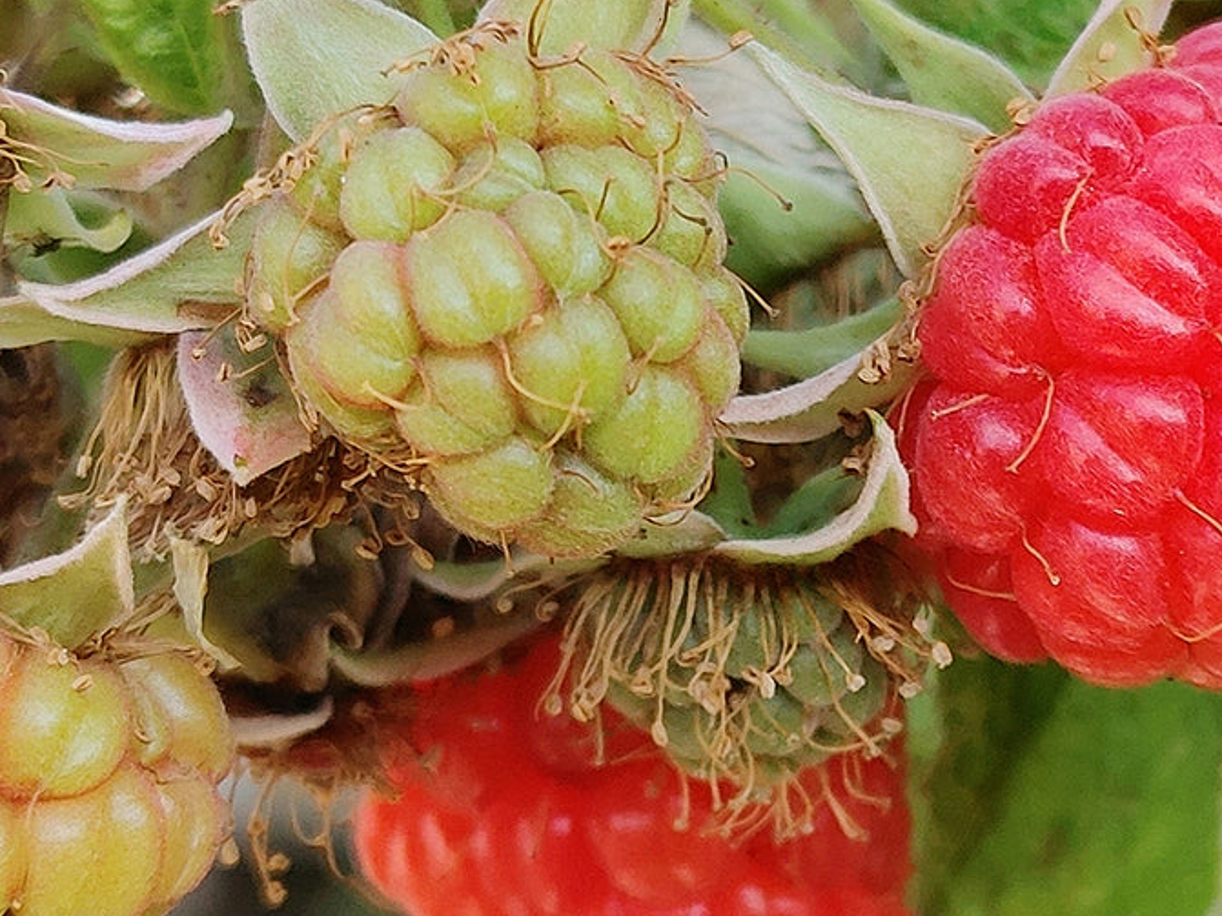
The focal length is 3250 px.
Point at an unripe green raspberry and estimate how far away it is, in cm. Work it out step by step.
Position in the image: (512, 292)
Opposite edges: (392, 102), (654, 514)
Span in the image = sqrt((654 - 392)**2 + (514 - 102)**2) = 488 px
True span ~ 1.5 cm
Distance = focal length * true span / span in the image = 3250 * 1.5 / 488 = 10.0 cm
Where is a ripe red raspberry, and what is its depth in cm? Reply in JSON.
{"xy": [1199, 376], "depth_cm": 10.8}
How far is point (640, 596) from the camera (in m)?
0.115
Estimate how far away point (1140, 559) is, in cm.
10.8
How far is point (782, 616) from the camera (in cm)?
11.4
